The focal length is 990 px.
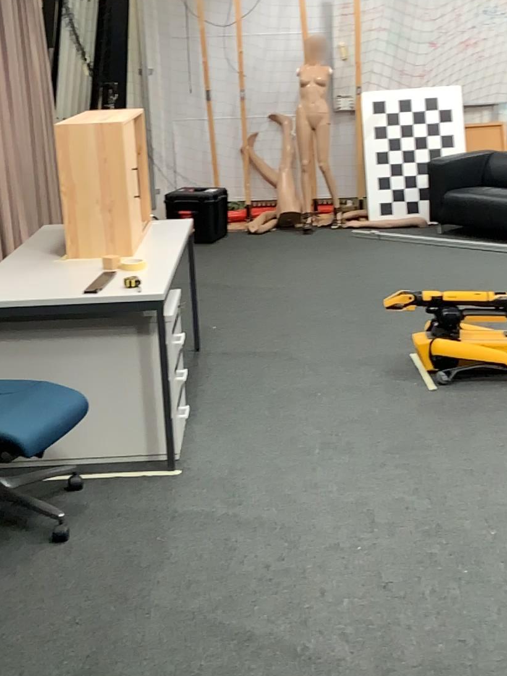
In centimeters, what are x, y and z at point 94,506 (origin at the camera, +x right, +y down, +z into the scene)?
(-58, 61, 365)

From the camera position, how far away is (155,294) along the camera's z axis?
3.86m

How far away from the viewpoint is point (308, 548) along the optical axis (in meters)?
3.30

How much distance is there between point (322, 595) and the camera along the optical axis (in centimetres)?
302

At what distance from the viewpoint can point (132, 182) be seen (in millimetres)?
4459

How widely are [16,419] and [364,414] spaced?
5.48 ft

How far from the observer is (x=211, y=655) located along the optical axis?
9.03ft

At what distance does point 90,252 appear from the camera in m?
4.32

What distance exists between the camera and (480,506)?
3522 millimetres

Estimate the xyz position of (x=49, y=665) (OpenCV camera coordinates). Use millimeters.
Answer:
(-554, 882, 2735)

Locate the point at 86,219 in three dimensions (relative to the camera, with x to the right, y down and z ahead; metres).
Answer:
(-0.74, -0.52, 4.31)

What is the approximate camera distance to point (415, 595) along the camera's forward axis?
9.83ft

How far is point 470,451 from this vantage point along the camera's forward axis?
3.99 m

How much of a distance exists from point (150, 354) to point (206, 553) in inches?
34.2
